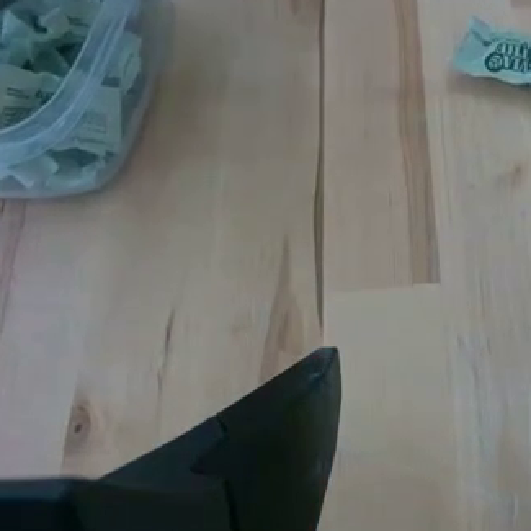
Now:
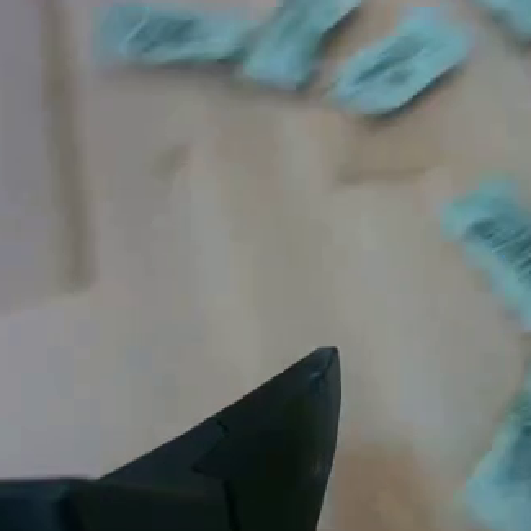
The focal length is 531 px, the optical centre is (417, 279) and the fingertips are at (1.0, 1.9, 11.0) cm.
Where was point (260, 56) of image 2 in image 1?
out of view
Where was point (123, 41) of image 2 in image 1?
[477, 61]
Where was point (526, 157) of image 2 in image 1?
out of view
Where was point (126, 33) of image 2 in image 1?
[481, 54]
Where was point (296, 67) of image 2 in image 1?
out of view
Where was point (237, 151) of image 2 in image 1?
out of view
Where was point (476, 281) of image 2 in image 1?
out of view
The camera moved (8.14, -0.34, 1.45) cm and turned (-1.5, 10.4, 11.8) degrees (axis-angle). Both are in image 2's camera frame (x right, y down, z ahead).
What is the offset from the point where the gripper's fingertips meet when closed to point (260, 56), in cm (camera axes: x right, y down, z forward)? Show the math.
Match in image 1: out of view, so can't triangulate
Estimated depth ≈ 20.6 cm
Right of the camera = (x - centre x) × depth / focal length = (260 - 417) × 20.6 / 531 = -6.1 cm
Down from the camera = (y - centre y) × depth / focal length = (56 - 279) × 20.6 / 531 = -8.7 cm
Offset = (right, down, depth) - fingertips = (-6.1, -8.7, 20.6) - (1.0, 1.9, 11.0) = (-7.1, -10.6, 9.6) cm
Between the fingers? no
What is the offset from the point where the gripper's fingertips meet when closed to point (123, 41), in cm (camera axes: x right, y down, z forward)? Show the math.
Match in image 1: (477, 61)
Lens distortion: small
Corrected for the turn = (477, 61) rotated by (1.5, -10.4, -11.8) degrees = (333, 46)
Parallax in x = 333 - 123 = 210 px
Pixels from centre = 333 - 417 = -84 px
Depth = (focal length × move right - pixels from centre × move ahead) / parallax = (531 × 8.14 - (-84) × 1.45) / 210 = (4322.34 - (-121.8)) / 210 = 4444.14 / 210 = 21.2 cm
Right of the camera ≈ -12.0 cm
Down from the camera ≈ -9.6 cm
Offset = (right, down, depth) - fingertips = (-12.0, -9.6, 21.2) - (1.0, 1.9, 11.0) = (-13.0, -11.5, 10.2) cm
Between the fingers? no
